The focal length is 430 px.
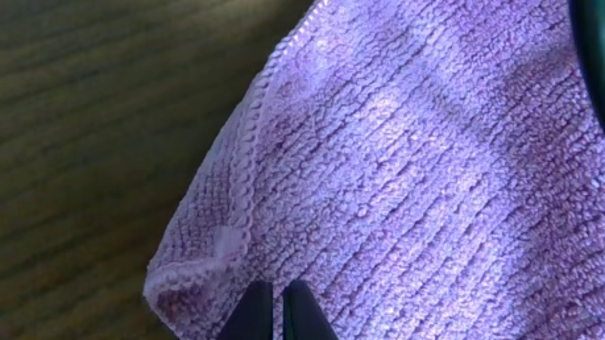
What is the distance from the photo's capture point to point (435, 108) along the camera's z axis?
0.135 m

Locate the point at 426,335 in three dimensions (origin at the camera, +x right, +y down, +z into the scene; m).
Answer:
(0.035, 0.047, 0.127)

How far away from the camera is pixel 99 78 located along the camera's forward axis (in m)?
0.101

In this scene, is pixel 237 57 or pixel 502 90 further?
pixel 502 90

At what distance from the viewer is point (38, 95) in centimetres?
9.5

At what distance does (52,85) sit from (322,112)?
69mm

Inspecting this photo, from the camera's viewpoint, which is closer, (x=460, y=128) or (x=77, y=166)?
(x=77, y=166)

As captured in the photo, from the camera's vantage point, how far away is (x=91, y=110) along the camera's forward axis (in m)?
0.099

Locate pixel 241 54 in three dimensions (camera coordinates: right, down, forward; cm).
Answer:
(-1.7, -3.2, 11.7)

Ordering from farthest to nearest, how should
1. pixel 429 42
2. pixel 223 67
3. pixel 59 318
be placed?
pixel 429 42 → pixel 223 67 → pixel 59 318

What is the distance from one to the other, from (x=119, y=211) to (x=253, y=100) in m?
0.044

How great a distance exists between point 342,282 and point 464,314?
0.043m

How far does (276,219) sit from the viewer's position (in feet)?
0.364

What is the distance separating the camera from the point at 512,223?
0.463 feet

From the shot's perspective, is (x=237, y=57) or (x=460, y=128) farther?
(x=460, y=128)

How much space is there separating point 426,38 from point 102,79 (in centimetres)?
9.8

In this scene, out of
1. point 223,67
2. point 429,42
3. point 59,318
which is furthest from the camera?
point 429,42

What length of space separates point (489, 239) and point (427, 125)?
41mm

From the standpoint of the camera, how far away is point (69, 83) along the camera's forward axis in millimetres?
98

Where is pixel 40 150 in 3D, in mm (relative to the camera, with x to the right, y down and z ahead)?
(-60, -4, 94)

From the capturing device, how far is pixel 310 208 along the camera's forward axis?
0.115m

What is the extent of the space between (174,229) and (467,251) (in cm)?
8.8

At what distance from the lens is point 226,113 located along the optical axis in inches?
4.47
